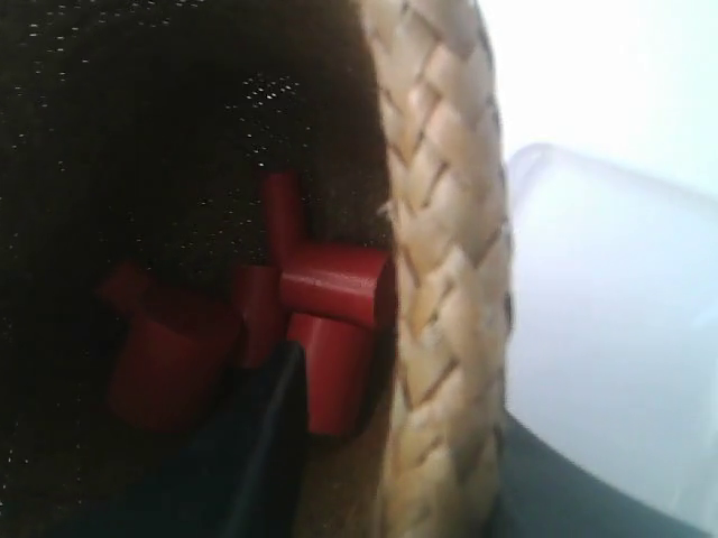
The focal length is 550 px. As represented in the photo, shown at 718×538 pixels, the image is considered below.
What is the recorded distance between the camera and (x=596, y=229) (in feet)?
1.302

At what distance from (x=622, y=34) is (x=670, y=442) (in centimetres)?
33.3

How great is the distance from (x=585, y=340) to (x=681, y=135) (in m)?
0.187

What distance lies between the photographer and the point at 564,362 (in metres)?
0.359

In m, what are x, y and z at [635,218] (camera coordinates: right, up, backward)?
(0.198, 0.019, -0.398)

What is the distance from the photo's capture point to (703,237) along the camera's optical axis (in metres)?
0.386

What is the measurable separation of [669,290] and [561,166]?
11.6cm

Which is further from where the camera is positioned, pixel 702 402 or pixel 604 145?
pixel 604 145

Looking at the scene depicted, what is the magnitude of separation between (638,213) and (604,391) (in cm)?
13.4

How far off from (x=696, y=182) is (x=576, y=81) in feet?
0.403

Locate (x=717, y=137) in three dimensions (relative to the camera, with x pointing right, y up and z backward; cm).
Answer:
(27.2, 8.2, -42.2)

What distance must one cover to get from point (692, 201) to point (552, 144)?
10.5 cm

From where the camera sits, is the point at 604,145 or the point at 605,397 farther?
the point at 604,145

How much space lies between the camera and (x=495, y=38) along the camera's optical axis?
0.490 metres

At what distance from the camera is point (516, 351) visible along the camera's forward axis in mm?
366

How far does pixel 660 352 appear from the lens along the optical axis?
355 millimetres

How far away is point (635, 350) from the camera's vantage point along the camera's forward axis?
35.7cm

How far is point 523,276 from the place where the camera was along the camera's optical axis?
0.388 metres

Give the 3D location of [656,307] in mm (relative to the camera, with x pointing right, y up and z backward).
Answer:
(197, -41, -368)

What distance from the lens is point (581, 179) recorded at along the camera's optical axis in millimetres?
416

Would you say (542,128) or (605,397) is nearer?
(605,397)
